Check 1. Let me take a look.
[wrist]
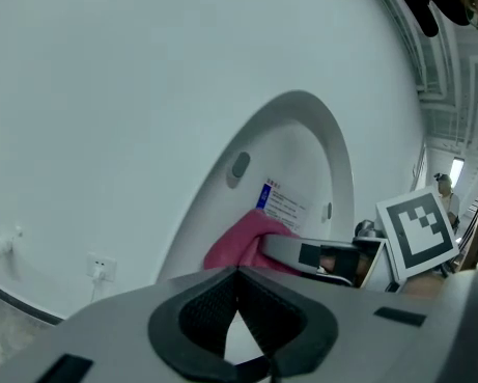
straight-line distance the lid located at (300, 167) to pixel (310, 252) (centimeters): 19.2
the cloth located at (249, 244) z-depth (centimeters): 18.7
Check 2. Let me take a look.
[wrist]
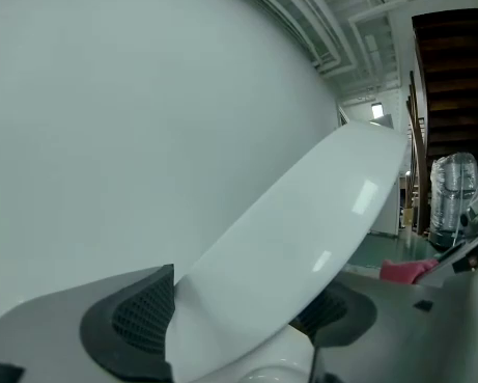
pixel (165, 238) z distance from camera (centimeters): 50.5
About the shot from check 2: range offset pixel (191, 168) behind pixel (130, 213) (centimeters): 14.0
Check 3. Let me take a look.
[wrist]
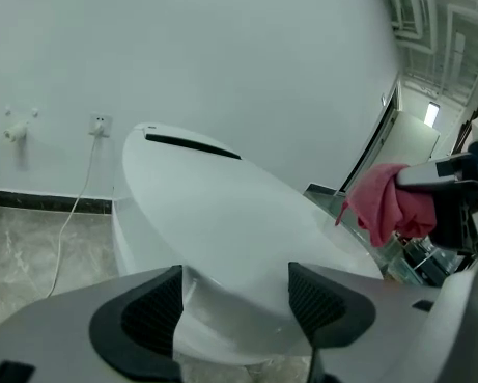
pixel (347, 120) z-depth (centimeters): 121.0
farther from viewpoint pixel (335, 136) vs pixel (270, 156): pixel (335, 136)
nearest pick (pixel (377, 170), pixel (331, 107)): pixel (377, 170)
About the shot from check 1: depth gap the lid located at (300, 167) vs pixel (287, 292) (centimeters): 22.0
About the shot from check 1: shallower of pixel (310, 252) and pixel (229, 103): pixel (310, 252)
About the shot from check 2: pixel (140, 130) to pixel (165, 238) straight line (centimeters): 38.7
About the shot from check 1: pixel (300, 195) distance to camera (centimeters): 29.4
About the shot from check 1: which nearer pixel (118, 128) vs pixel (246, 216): pixel (246, 216)
